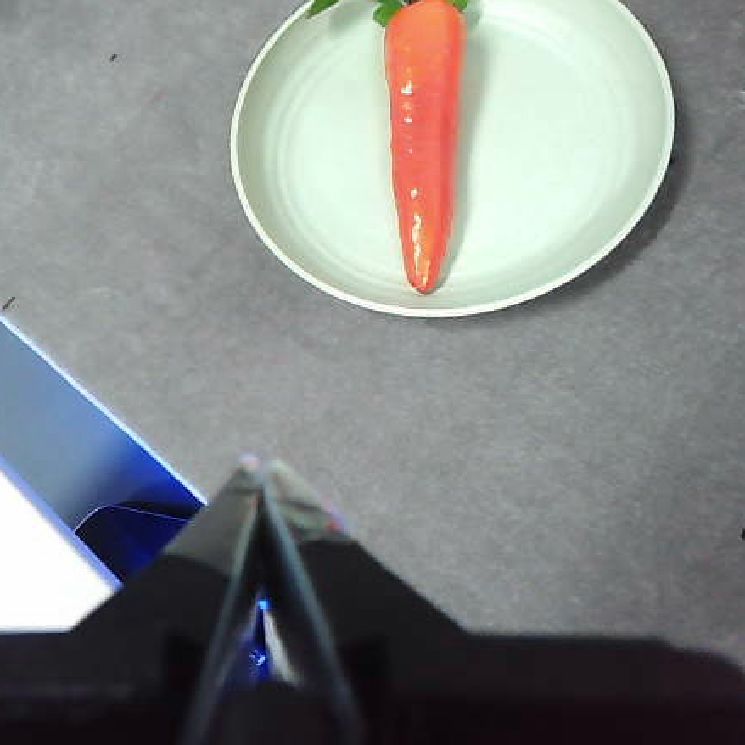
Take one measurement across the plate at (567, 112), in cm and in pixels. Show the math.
Actual size ≈ 19.7 cm
Edges: (243, 204), (667, 77)
Size in the image = √((667 - 243)² + (204 - 77)²) = 443 px
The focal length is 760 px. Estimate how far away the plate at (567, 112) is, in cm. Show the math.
Depth = focal length × actual size / size in the image = 760 × 19.7 / 443 = 33.8 cm
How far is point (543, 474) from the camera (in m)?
0.317
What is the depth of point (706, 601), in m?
0.289
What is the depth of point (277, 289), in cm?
37.3
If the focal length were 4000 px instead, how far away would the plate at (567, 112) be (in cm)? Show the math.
Depth = focal length × actual size / size in the image = 4000 × 19.7 / 443 = 177.9 cm
